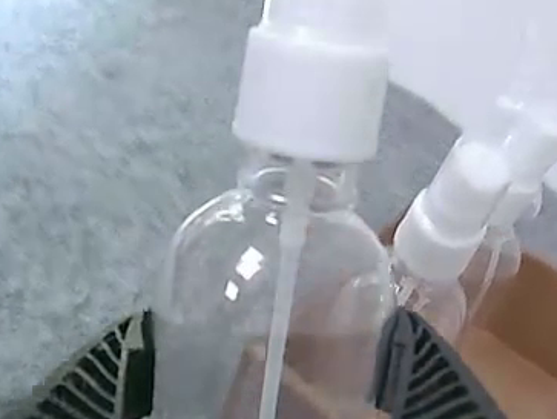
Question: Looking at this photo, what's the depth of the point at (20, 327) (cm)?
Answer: 28.4

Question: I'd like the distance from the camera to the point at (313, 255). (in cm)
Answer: 11.5

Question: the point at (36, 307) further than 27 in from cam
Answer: No

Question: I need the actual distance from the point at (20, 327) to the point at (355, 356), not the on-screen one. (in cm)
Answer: 20.1

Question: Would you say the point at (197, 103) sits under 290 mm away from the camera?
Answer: No

